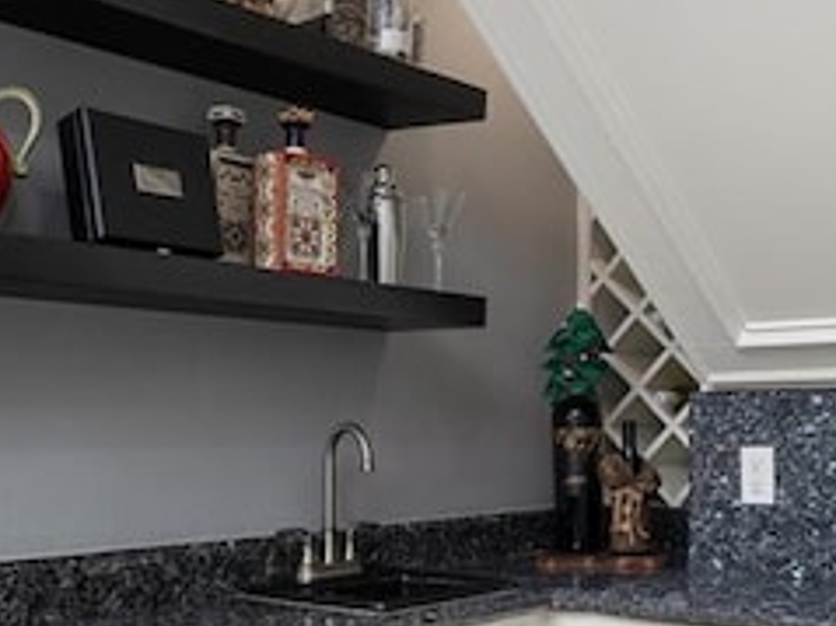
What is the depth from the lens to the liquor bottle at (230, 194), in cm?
214.5
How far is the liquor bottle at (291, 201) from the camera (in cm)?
215.6
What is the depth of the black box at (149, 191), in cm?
193.6
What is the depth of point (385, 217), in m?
2.369
